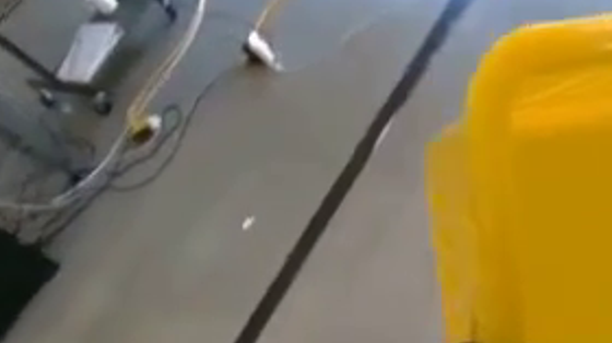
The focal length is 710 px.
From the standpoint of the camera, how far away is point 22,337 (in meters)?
2.412

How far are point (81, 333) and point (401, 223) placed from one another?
110.3 cm

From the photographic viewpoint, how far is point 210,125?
250.6 cm

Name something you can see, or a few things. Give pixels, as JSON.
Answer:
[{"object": "yellow basket", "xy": [473, 330]}]

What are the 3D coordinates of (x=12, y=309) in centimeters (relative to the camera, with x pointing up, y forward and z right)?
(-45.1, 241.5, -93.0)

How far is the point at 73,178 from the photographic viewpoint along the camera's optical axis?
2.705 m

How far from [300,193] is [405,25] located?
61.9cm

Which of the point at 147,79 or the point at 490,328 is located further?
the point at 147,79

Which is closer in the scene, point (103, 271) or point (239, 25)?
point (103, 271)

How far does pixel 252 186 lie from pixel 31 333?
0.894 m

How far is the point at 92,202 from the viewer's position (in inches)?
105.25

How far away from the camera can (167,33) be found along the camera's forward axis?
300.7 cm

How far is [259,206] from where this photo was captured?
2091mm

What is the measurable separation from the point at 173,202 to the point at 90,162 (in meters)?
0.518

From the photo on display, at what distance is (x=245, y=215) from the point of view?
2.099m

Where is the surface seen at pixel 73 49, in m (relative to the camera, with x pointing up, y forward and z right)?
(0.465, 3.051, -0.891)

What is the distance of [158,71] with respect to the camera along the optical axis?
2.873m

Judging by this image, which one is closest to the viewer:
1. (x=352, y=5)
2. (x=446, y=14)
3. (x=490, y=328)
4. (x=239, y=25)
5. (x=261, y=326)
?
(x=490, y=328)
